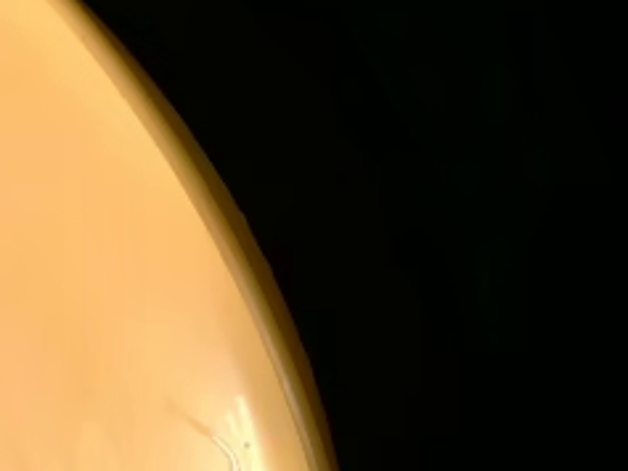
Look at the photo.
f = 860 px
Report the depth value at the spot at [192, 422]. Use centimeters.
10.7 cm
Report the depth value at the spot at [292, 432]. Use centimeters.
10.2 cm
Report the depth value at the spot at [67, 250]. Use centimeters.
11.1 cm
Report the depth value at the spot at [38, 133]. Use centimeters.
11.0 cm
